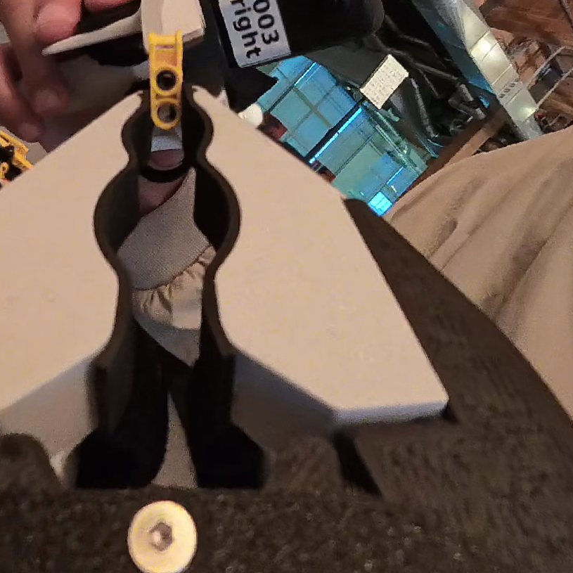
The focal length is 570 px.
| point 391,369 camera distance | 7.7 centimetres |
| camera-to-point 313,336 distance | 7.8 centimetres |
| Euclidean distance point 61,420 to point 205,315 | 2.2 centimetres |
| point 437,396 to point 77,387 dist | 4.2 centimetres |
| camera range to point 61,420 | 7.0 centimetres |
